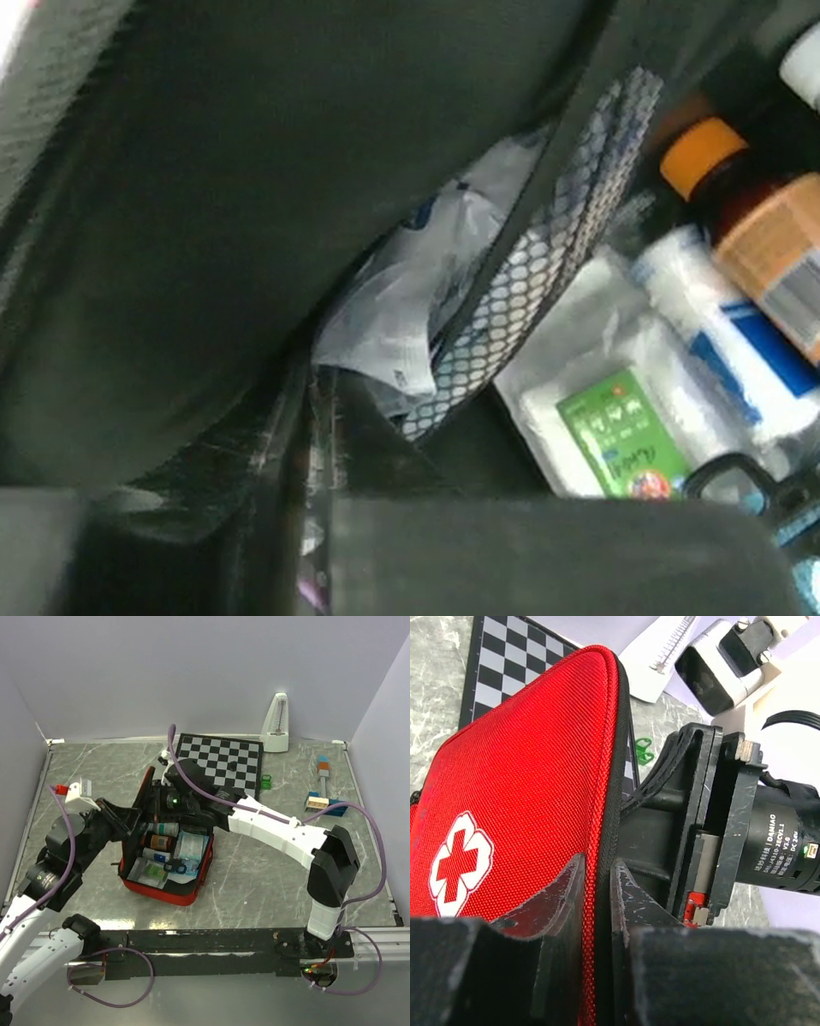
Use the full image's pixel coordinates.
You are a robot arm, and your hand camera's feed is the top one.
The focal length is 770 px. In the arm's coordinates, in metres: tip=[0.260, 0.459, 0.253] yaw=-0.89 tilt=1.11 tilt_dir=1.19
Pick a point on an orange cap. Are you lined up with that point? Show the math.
Orange cap: at (704, 155)
Going straight down, the gripper lands at: (697, 320)
Error right in the image ≈ 0.005 m
Error up in the image ≈ 0.060 m
Image right, in the arm's axes = (cos(yaw), sin(yaw)) = (cos(-0.89), sin(-0.89)) = (0.629, -0.777)
Image up, in the arm's axes = (-sin(yaw), cos(yaw)) = (0.777, 0.629)
Move = error right × image right + error up × image up = 0.005 × (0.629, -0.777) + 0.060 × (0.777, 0.629) = (0.050, 0.034) m
New position = tip + move = (0.260, 0.459) + (0.050, 0.034) = (0.310, 0.493) m
Length of the move = √(0.050² + 0.034²) = 0.060 m
Lined up (within 0.02 m)? 0.060 ≥ 0.02, so no
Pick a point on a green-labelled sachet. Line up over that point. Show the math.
Green-labelled sachet: at (616, 431)
Going straight down, the gripper lands at: (697, 320)
Error right in the image ≈ -0.031 m
Error up in the image ≈ -0.044 m
Image right, in the arm's axes = (cos(yaw), sin(yaw)) = (cos(-0.89), sin(-0.89)) = (0.629, -0.777)
Image up, in the arm's axes = (-sin(yaw), cos(yaw)) = (0.777, 0.629)
Move = error right × image right + error up × image up = -0.031 × (0.629, -0.777) + (-0.044) × (0.777, 0.629) = (-0.054, -0.004) m
New position = tip + move = (0.260, 0.459) + (-0.054, -0.004) = (0.206, 0.455) m
Length of the move = √((-0.054)² + (-0.004)²) = 0.054 m
Lined up already (within 0.02 m)? 0.054 ≥ 0.02, so no
